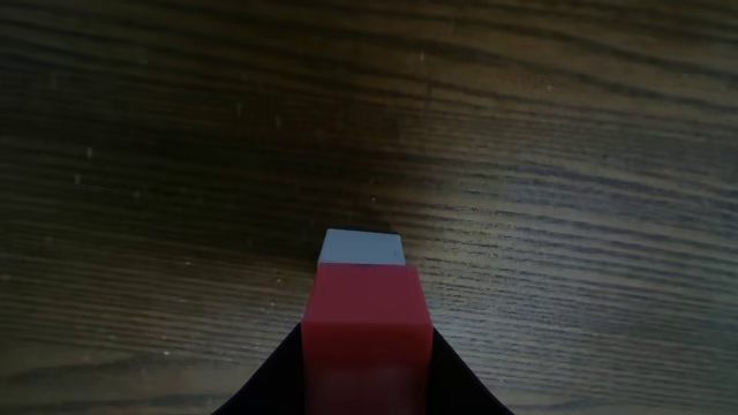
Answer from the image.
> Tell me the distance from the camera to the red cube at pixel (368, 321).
2.9 inches.
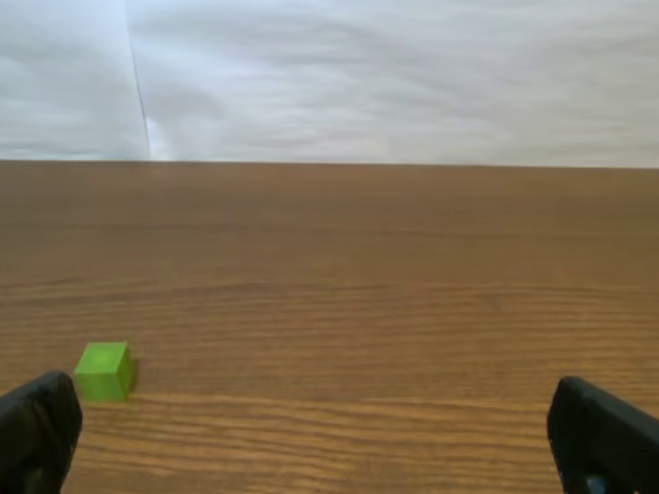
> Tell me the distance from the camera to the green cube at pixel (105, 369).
11.4 inches.
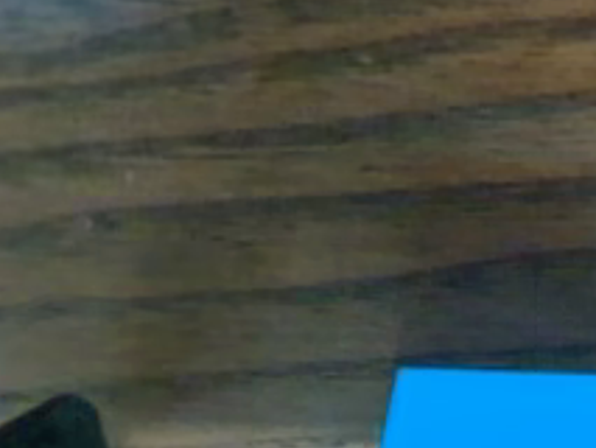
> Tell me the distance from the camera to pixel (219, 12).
3.4 inches.
